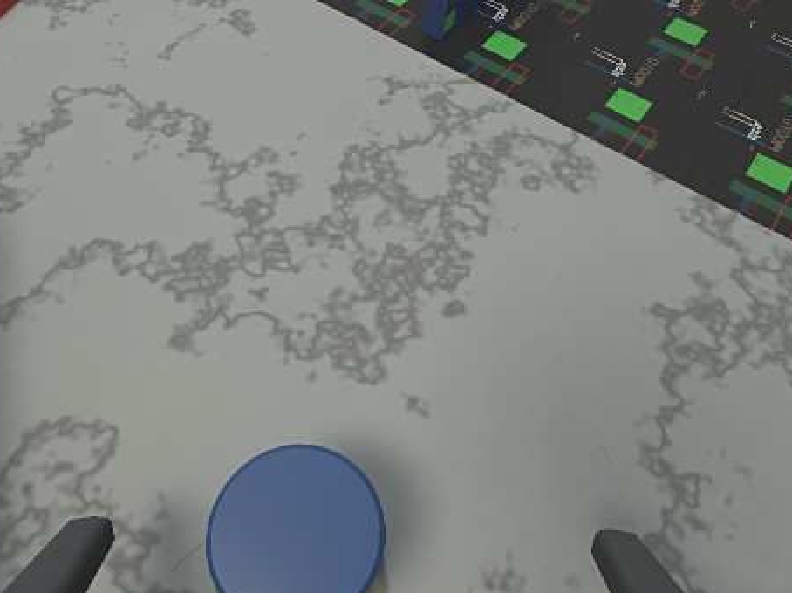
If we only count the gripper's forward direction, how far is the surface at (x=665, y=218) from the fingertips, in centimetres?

8.3

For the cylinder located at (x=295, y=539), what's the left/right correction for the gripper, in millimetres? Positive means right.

-10

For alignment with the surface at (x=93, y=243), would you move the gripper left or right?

left

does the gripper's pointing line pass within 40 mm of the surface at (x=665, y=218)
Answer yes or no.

no

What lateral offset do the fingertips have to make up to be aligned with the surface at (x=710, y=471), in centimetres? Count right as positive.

8.3

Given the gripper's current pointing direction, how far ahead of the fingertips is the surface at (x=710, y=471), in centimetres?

2.5

